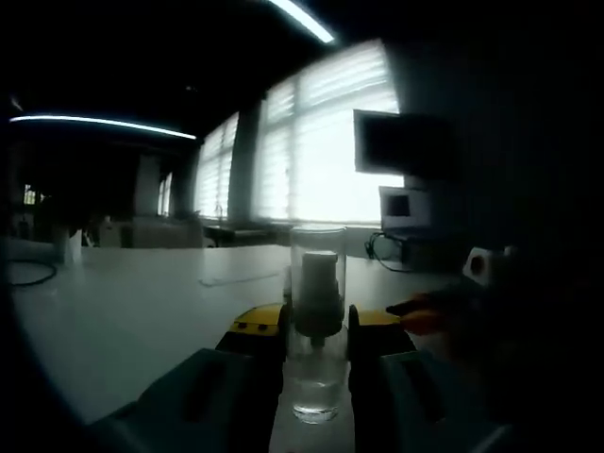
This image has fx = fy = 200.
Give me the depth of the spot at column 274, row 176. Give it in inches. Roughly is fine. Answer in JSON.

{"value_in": 86}

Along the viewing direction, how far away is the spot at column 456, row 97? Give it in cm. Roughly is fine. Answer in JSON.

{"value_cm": 90}

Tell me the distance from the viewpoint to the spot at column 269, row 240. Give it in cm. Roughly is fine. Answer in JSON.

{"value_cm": 205}

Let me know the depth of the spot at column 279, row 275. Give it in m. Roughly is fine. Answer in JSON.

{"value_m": 0.63}

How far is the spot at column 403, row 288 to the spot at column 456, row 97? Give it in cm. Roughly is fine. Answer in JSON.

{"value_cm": 133}

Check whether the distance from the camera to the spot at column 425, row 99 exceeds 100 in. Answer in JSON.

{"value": false}

